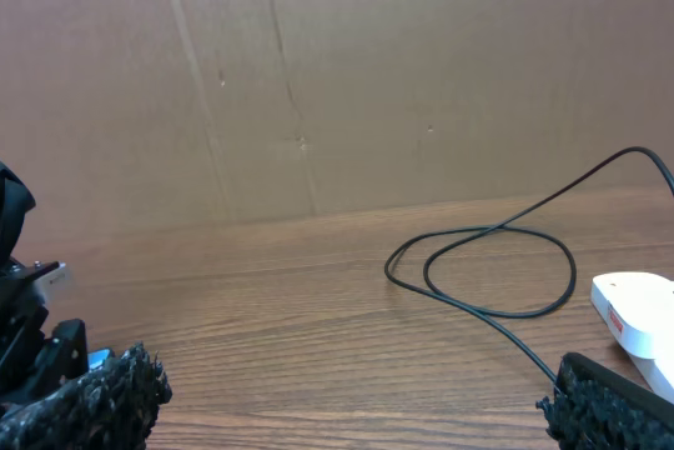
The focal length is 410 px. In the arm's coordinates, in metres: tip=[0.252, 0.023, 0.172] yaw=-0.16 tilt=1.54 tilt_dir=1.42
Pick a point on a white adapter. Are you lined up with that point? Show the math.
White adapter: pixel (673, 333)
Where the gripper would land, going straight down: below the image
Gap right in the image ≈ 0.188 m
Gap up in the image ≈ 0.139 m
Image right, in the arm's axes = (cos(yaw), sin(yaw)) = (cos(-0.16), sin(-0.16)) = (0.987, -0.159)
Image up, in the arm's axes = (-sin(yaw), cos(yaw)) = (0.159, 0.987)
Move = gap right · image right + gap up · image up = 0.188 · (0.987, -0.159) + 0.139 · (0.159, 0.987) = (0.208, 0.107) m
New position = tip + move = (0.252, 0.023) + (0.208, 0.107) = (0.460, 0.130) m
Distance to move = √(0.208² + 0.107²) = 0.234 m
Lined up (within 0.02 m)? 0.234 ≥ 0.02, so no
